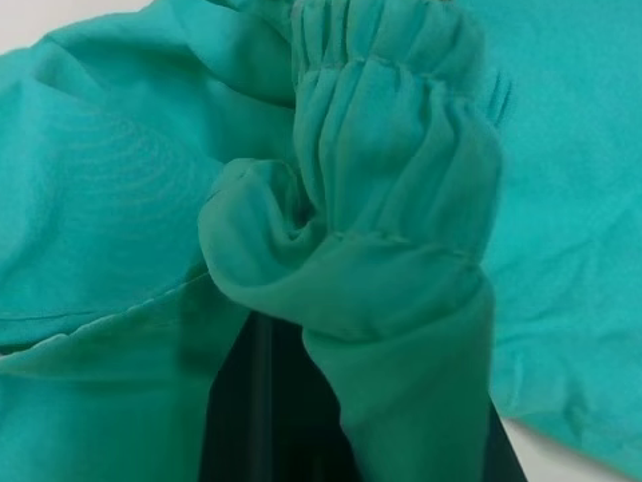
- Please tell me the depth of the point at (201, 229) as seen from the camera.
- 7.4 cm.
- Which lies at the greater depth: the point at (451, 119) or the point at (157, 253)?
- The point at (157, 253).
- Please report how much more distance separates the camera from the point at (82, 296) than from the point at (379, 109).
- 3.3 cm.
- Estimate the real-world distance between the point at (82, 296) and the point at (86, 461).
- 3.0 cm.
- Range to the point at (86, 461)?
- 9.4 cm.
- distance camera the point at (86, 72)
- 11.6 cm.
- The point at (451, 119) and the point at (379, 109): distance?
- 0.9 cm.
